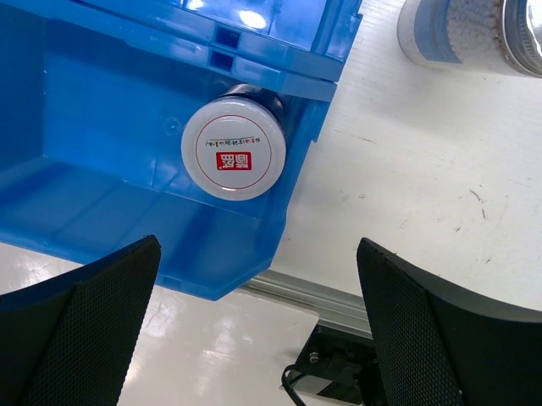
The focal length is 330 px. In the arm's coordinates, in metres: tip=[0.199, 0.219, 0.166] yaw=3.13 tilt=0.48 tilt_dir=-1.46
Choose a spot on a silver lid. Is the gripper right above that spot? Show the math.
Silver lid: pixel (528, 34)
Where the gripper would land: (267, 196)
Gap right in the picture ≈ 0.098 m
Gap up in the picture ≈ 0.086 m
Picture right, in the arm's axes = (cos(yaw), sin(yaw)) = (cos(3.13), sin(3.13)) = (-1.000, 0.012)
Picture up, in the arm's axes = (-sin(yaw), cos(yaw)) = (-0.012, -1.000)
Move = gap right × picture right + gap up × picture up = 0.098 × (-1.000, 0.012) + 0.086 × (-0.012, -1.000) = (-0.099, -0.085) m
Target = tip + move = (0.199, 0.219) + (-0.099, -0.085) = (0.100, 0.134) m
Distance to move = √((-0.099)² + (-0.085)²) = 0.130 m
Lined up (within 0.02 m)? 0.130 ≥ 0.02, so no
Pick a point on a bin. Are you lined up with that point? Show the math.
Bin: pixel (102, 169)
Where the gripper would land: (267, 196)
Gap right in the picture ≈ -0.158 m
Gap up in the picture ≈ -0.014 m, ignoring height (the point only appears above the landing spot because of the viewpoint)
Picture right, in the arm's axes = (cos(yaw), sin(yaw)) = (cos(3.13), sin(3.13)) = (-1.000, 0.012)
Picture up, in the arm's axes = (-sin(yaw), cos(yaw)) = (-0.012, -1.000)
Move = gap right × picture right + gap up × picture up = -0.158 × (-1.000, 0.012) + (-0.014) × (-0.012, -1.000) = (0.158, 0.012) m
Target = tip + move = (0.199, 0.219) + (0.158, 0.012) = (0.357, 0.231) m
Distance to move = √(0.158² + 0.012²) = 0.158 m
Lined up (within 0.02 m)? 0.158 ≥ 0.02, so no
